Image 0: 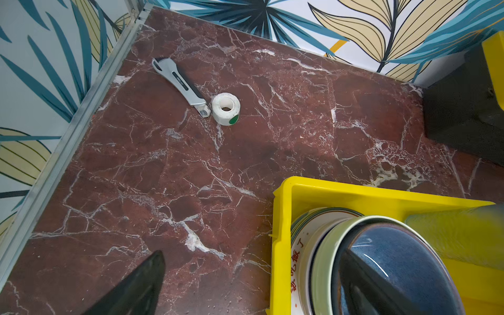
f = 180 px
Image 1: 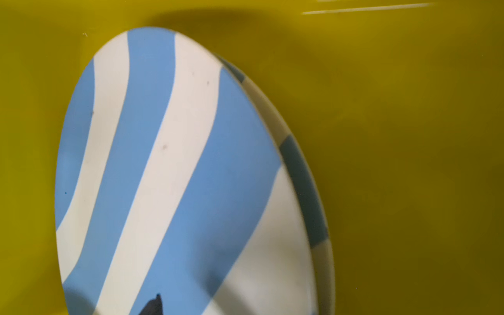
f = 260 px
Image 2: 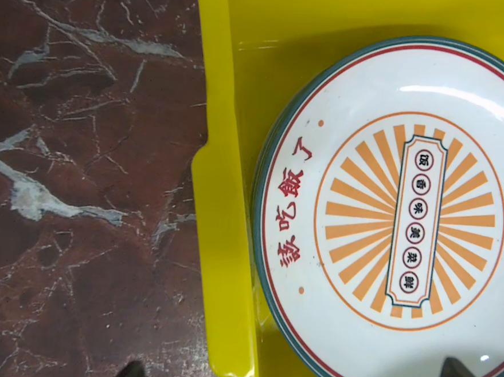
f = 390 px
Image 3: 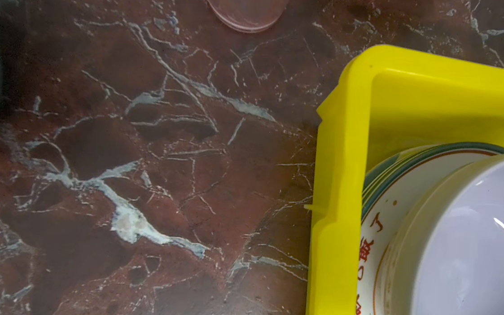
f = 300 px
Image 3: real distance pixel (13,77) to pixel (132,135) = 7.8cm
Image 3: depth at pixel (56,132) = 22.2cm
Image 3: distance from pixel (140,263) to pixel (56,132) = 9.8cm
